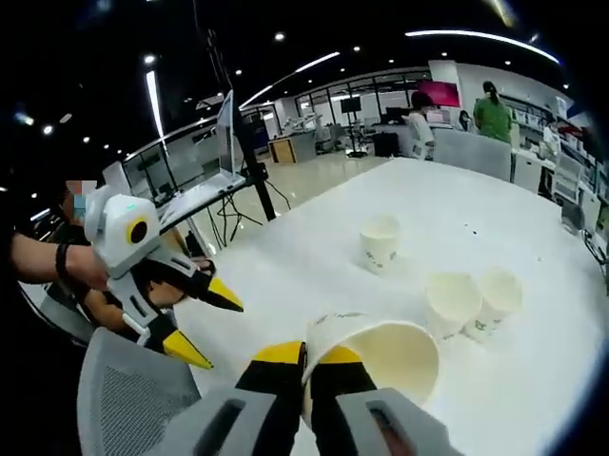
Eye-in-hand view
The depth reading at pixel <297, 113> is 16.9 feet.
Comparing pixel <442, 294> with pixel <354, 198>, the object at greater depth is pixel <354, 198>.
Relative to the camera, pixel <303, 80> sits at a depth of 13.7 feet.
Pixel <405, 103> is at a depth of 11.4 feet.
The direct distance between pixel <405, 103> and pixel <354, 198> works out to 15.9 feet.
